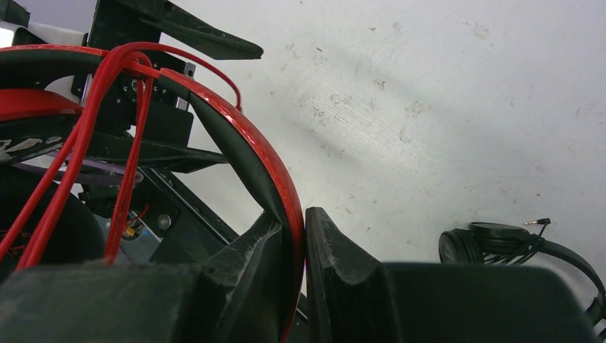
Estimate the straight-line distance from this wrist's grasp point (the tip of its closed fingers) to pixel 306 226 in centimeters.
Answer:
3.0

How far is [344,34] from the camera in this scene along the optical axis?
1.705ft

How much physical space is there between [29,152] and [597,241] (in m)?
0.589

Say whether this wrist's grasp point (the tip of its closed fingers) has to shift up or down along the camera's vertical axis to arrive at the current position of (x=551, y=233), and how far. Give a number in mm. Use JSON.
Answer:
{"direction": "down", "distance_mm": 66}

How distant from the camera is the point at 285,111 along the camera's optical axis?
21.42 inches

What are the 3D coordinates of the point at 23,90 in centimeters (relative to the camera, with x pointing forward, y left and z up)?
(14.2, 12.9, 3.7)

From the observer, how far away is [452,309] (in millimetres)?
30

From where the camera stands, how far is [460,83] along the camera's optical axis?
46.1 cm

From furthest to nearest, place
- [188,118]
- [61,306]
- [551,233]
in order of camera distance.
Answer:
[551,233], [188,118], [61,306]

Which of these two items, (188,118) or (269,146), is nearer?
(269,146)

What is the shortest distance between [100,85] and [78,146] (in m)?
0.026

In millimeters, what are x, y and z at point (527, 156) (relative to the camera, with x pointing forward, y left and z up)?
(430, -317, 20)

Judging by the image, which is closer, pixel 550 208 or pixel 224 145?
pixel 224 145

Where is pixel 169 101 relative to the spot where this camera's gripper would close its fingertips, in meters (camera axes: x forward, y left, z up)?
(0.142, 0.121, 0.084)

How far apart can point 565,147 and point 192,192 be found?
59.9 centimetres

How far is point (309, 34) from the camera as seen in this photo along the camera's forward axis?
0.539 m

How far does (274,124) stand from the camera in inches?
21.61

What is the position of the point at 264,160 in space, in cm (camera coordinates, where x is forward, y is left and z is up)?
(11.6, 1.3, 0.4)

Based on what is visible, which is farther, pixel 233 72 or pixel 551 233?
pixel 233 72

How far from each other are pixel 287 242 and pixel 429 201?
0.405m

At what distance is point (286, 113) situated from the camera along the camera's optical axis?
1.782 feet

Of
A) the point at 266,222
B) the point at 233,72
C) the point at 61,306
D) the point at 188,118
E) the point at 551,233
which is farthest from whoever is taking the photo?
the point at 233,72

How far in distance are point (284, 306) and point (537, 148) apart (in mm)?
466

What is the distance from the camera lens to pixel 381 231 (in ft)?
1.587

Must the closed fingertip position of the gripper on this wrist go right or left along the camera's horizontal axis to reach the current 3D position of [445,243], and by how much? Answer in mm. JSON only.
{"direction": "right", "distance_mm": 200}

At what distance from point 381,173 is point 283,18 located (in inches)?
12.91

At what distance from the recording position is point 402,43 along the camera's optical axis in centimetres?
49.0
